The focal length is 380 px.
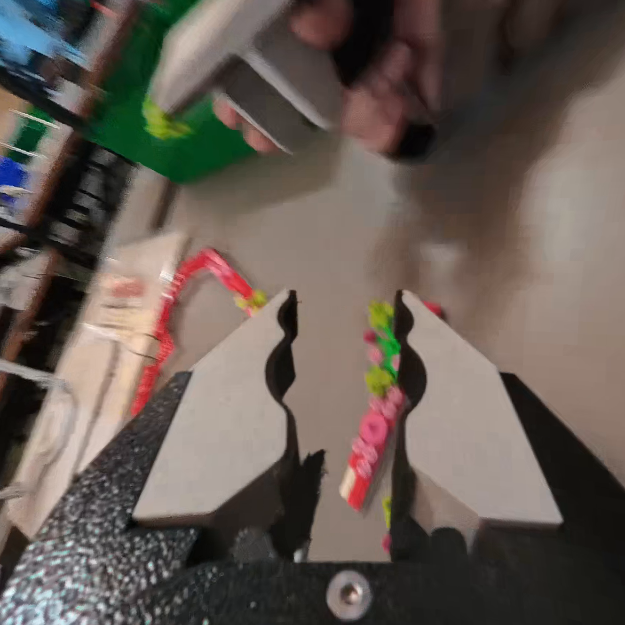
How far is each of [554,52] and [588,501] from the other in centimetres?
25.5

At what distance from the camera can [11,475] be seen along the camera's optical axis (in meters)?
2.67

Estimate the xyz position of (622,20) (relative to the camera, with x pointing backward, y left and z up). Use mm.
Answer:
(-192, -164, 151)

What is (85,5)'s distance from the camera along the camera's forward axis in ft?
16.14

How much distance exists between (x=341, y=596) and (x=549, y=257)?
0.18 meters

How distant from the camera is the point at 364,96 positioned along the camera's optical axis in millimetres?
195

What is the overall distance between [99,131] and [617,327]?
514 millimetres

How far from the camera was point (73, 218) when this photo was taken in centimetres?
405.9

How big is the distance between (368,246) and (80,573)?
0.23 meters

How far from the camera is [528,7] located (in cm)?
19.4

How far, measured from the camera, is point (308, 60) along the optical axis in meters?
0.17

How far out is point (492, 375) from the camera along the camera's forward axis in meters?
0.09

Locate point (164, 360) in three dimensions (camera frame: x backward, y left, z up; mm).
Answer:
(-379, 138, -50)

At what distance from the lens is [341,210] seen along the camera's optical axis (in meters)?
0.29

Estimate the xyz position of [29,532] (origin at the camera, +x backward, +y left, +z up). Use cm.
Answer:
(-43.4, 30.4, -24.4)

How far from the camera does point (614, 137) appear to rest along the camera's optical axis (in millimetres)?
173
